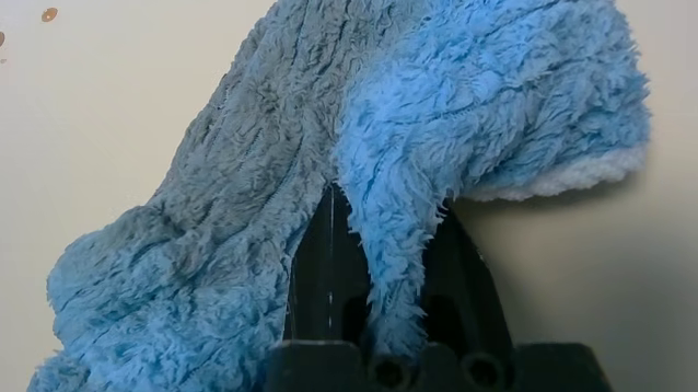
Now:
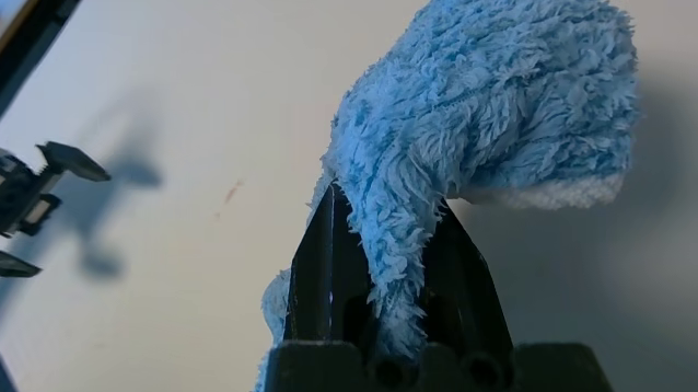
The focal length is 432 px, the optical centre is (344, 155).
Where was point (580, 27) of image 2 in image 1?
moved
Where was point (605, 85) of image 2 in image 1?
moved
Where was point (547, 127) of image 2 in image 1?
moved
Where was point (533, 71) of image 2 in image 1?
moved
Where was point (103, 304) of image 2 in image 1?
out of view
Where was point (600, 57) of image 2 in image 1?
moved
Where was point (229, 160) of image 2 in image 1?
out of view
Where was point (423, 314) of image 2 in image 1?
on the gripper
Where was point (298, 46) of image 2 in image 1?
out of view
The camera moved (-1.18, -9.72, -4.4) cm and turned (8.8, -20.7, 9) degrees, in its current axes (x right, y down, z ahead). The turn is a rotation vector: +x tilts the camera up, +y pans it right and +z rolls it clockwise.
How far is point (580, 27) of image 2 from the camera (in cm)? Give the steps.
In image 1: it moved, so can't triangulate
Depth by eye ≈ 9.4 cm
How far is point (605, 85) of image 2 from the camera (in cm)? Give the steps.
In image 1: it moved, so can't triangulate
Depth by eye ≈ 9.5 cm
